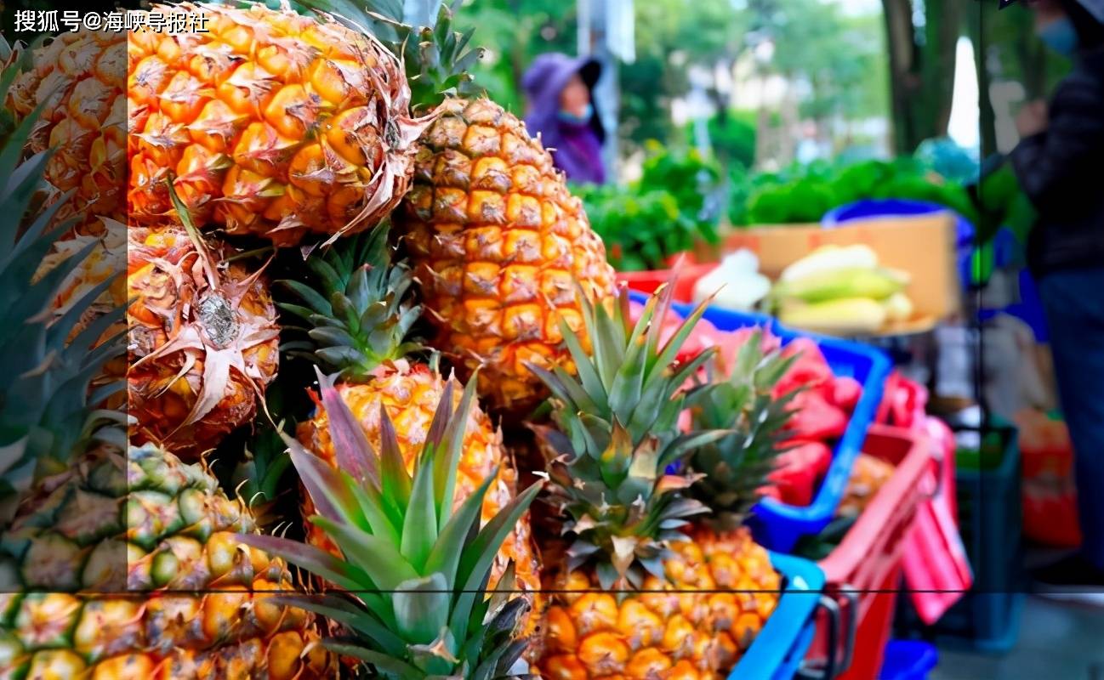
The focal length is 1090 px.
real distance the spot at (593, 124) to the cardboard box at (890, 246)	0.626m
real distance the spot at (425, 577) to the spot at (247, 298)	0.227m
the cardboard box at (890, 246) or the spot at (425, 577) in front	the spot at (425, 577)
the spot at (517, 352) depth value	0.819m
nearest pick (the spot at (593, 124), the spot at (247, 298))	the spot at (247, 298)
